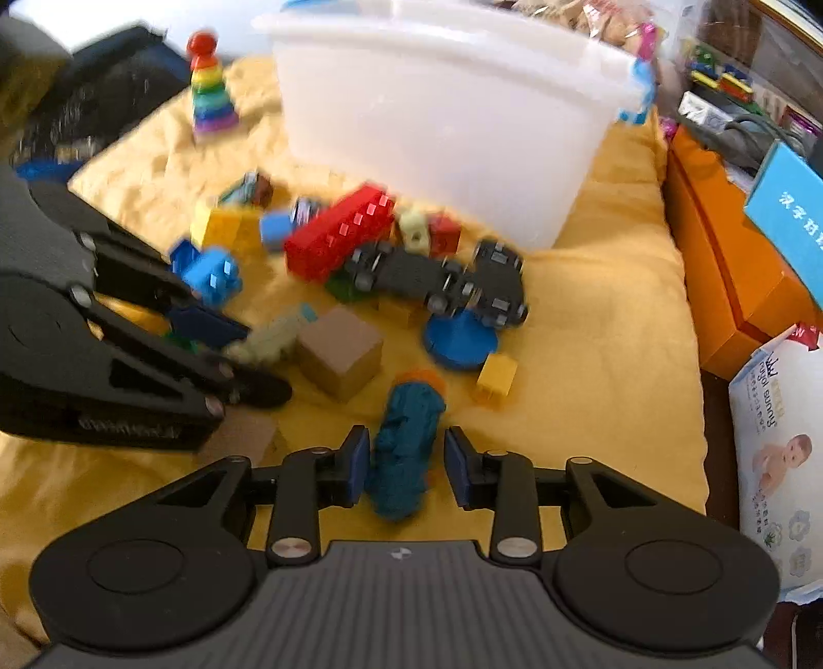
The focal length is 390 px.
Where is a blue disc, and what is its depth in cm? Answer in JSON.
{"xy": [458, 342], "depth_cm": 18.9}
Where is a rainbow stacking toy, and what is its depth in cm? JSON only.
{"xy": [215, 115], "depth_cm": 30.2}
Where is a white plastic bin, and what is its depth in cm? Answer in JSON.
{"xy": [481, 112], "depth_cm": 18.0}
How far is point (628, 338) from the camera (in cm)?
20.2
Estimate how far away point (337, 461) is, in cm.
10.2
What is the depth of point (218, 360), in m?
0.13
